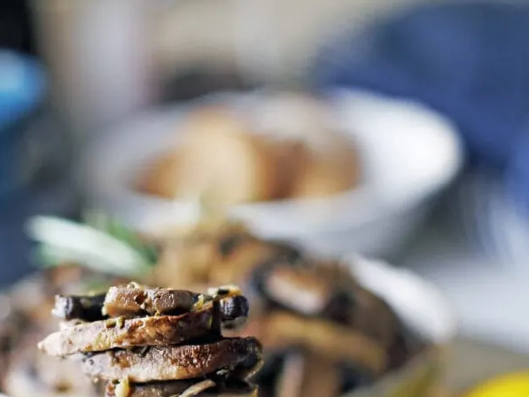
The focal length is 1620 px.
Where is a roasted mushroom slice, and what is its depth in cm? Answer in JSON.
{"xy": [175, 361], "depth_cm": 34.2}
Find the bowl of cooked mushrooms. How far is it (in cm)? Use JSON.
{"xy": [265, 343], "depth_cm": 46.8}
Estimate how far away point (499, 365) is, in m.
0.594
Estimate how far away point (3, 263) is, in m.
0.622
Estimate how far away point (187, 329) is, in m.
0.342
